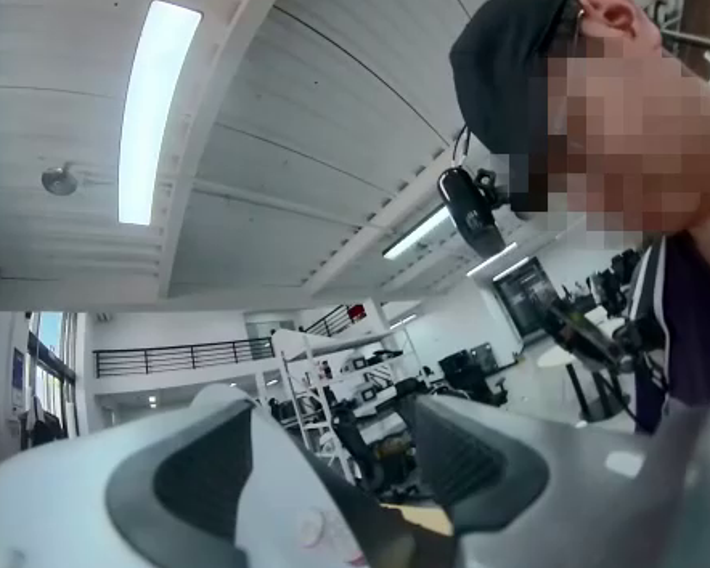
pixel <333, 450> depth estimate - 2.2 meters
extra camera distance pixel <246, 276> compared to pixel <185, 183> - 1.5 meters
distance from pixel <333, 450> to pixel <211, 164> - 2.8 meters
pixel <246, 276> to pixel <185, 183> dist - 1.6 meters
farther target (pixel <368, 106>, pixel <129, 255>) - Pixel <129, 255>
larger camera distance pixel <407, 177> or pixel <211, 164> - Pixel <407, 177>
